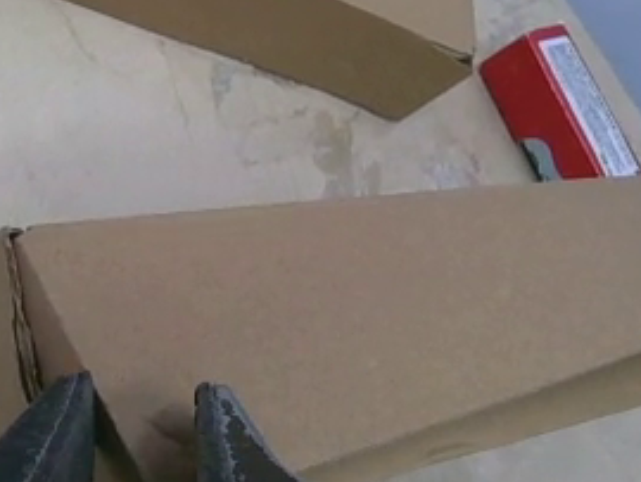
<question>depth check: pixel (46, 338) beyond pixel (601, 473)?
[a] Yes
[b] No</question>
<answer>b</answer>
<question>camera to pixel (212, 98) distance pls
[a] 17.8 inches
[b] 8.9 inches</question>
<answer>a</answer>
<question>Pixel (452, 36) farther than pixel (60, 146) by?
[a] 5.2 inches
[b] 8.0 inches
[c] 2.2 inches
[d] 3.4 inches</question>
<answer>d</answer>
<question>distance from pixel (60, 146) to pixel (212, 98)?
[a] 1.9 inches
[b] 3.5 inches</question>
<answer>b</answer>
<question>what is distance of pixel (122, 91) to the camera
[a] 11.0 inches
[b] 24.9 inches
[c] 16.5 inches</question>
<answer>c</answer>
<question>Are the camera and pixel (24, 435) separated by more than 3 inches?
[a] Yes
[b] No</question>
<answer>a</answer>
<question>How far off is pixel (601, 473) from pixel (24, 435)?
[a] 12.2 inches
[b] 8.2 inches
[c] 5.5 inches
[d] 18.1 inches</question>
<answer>d</answer>
